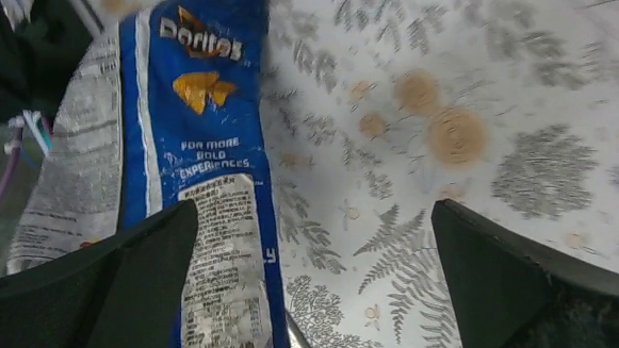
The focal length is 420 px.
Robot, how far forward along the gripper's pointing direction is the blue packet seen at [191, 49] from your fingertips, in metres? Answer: 0.159
